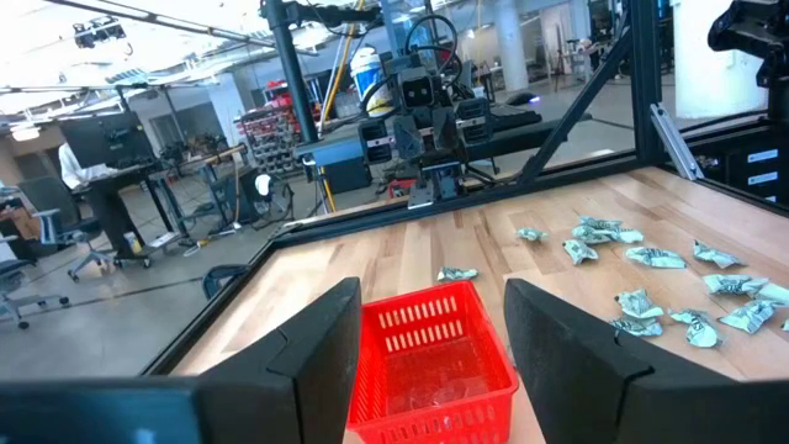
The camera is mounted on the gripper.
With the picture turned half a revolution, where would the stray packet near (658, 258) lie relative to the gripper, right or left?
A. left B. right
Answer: A
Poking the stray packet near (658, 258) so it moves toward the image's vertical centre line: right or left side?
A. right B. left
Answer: A
